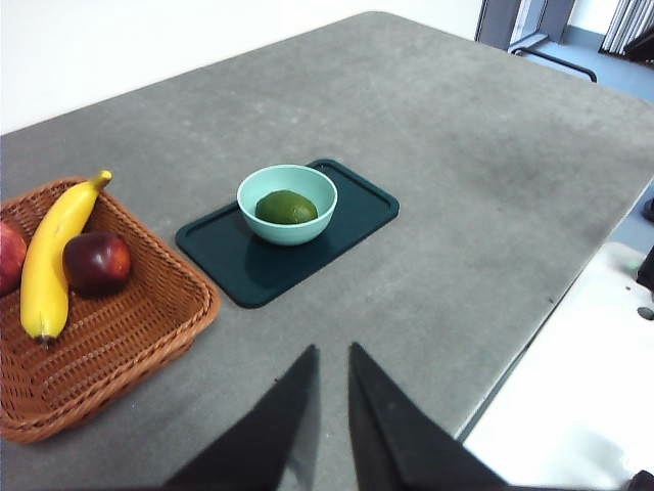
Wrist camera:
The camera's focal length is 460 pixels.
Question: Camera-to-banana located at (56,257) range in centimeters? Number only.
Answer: 48.2

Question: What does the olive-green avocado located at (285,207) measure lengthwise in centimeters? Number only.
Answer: 7.3

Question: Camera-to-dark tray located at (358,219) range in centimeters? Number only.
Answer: 61.9

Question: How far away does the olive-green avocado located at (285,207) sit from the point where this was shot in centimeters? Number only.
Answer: 56.0

